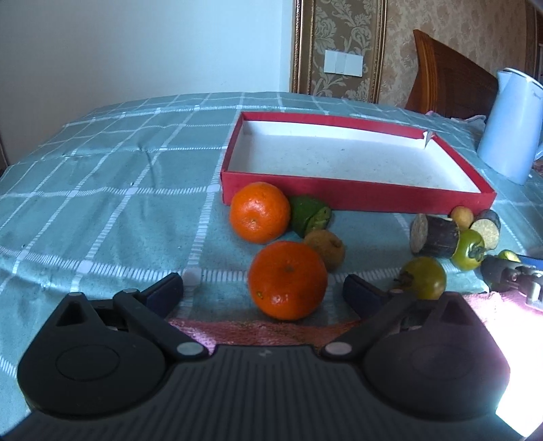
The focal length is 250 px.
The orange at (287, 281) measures 4.2 cm across.
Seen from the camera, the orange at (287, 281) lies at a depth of 12.3 cm.
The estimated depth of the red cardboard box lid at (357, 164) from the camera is 29.2 cm.
